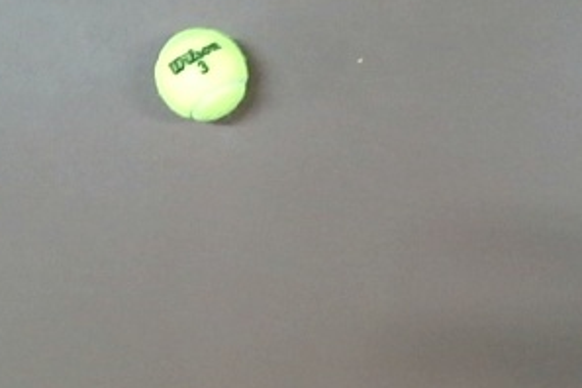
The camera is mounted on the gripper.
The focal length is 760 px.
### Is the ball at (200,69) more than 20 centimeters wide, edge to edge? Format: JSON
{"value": false}

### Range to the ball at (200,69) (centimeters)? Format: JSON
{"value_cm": 54.6}

